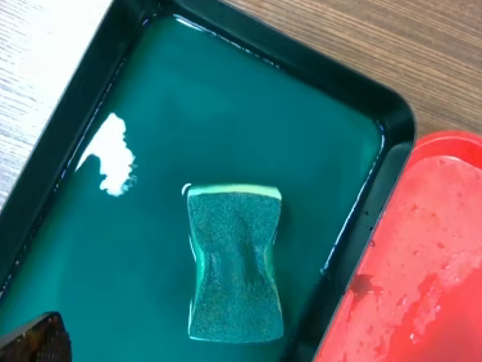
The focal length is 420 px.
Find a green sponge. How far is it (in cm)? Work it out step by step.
Location: (233, 211)
Opposite edges: (234, 185), (236, 341)
Span in the image = √((236 − 234)² + (341 − 185)²) = 156 px
Actual span ≈ 8.8 cm
Depth = focal length × actual span / span in the image = 420 × 8.8 / 156 = 23.7 cm
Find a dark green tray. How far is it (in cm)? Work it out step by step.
Location: (205, 103)
Opposite edges: (26, 166), (327, 323)
Span in the image = √((327 − 26)² + (323 − 166)²) = 339 px
Actual span ≈ 19.3 cm
Depth = focal length × actual span / span in the image = 420 × 19.3 / 339 = 23.9 cm
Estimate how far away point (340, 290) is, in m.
0.253
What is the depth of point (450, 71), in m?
0.288
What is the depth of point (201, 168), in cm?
26.4
